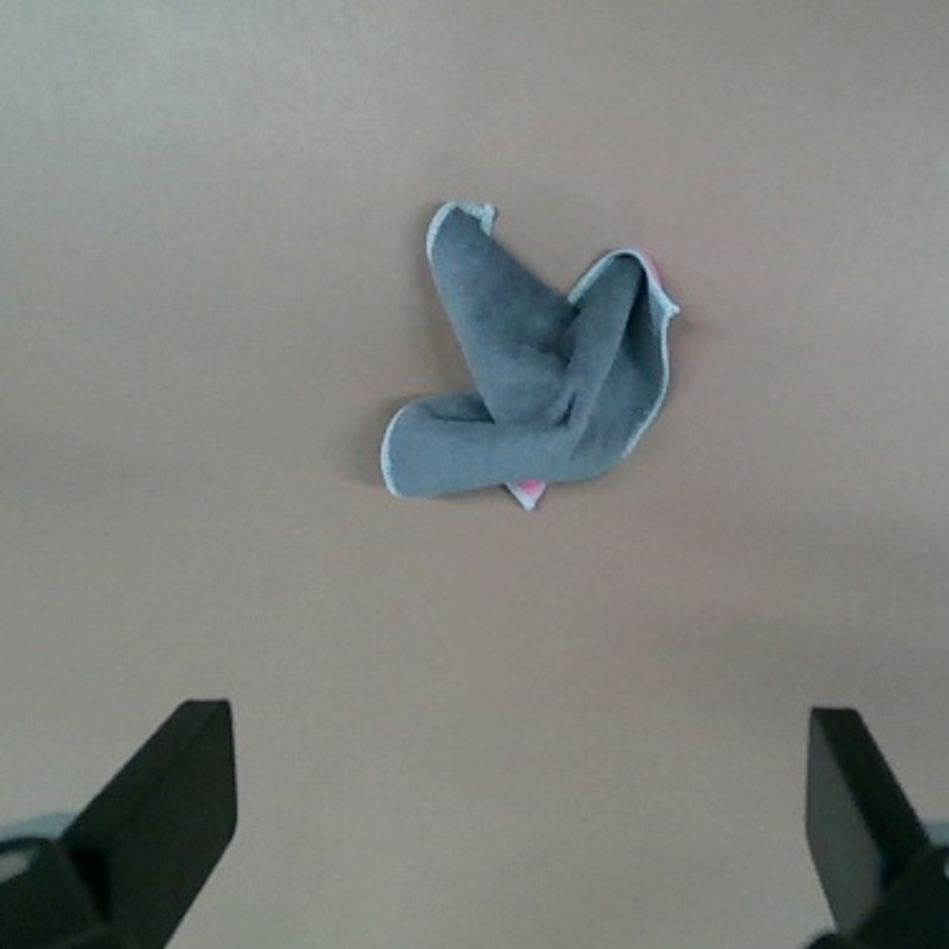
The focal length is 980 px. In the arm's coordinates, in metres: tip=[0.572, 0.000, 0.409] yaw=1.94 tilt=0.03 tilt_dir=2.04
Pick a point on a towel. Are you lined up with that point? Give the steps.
Towel: pixel (531, 382)
Spot straight below the gripper: (549, 410)
Offset right in the image ~ -0.009 m
Offset up in the image ~ 0.014 m
Image right, in the arm's axes = (cos(yaw), sin(yaw)) = (cos(1.94), sin(1.94)) = (-0.361, 0.933)
Image up, in the arm's axes = (-sin(yaw), cos(yaw)) = (-0.933, -0.361)
Move = offset right * image right + offset up * image up = -0.009 * (-0.361, 0.933) + 0.014 * (-0.933, -0.361) = (-0.010, -0.013) m
Goal = tip + move = (0.572, 0.000) + (-0.010, -0.013) = (0.562, -0.013) m
Distance to move = sqrt((-0.010)**2 + (-0.013)**2) = 0.016 m
Lined up (within 0.02 m)? 0.016 < 0.02, so yes
